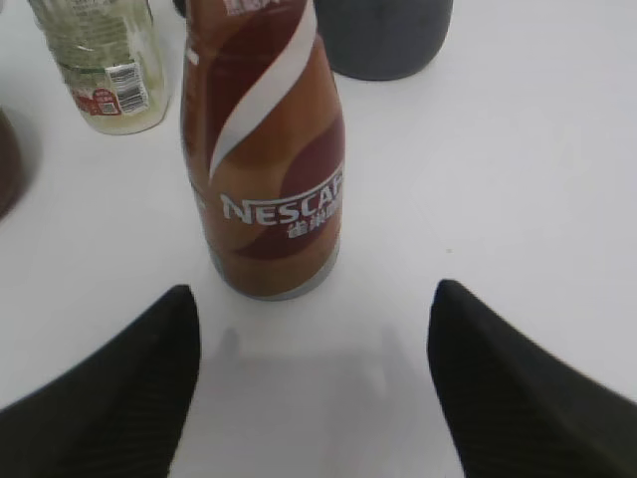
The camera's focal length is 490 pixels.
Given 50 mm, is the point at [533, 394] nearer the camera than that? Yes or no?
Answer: no
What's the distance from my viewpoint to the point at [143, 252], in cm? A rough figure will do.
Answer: It's 22 cm away.
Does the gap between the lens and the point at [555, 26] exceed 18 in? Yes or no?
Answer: no
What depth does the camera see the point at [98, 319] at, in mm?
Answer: 200 mm or so.
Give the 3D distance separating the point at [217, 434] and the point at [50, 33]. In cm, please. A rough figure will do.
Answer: Roughly 19 cm.
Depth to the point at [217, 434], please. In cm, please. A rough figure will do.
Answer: The point at [217, 434] sits about 17 cm away.
